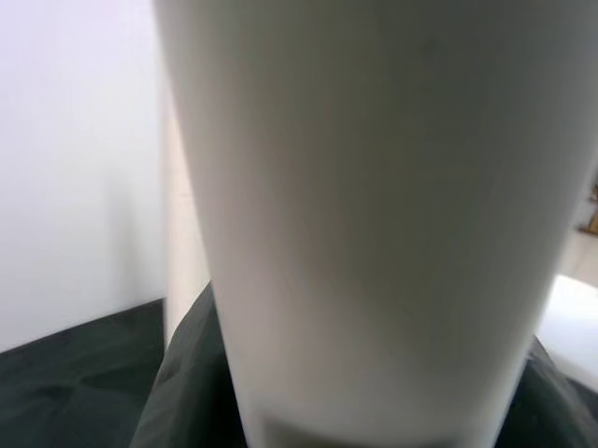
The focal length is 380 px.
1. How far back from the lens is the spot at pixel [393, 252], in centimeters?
5.1
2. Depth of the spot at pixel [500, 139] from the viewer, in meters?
0.047
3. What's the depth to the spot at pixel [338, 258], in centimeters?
5.2
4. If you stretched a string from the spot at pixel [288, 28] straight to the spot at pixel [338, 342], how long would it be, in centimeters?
4.3
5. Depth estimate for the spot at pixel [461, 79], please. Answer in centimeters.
4.4
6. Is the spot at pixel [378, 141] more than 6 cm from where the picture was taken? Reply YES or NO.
NO
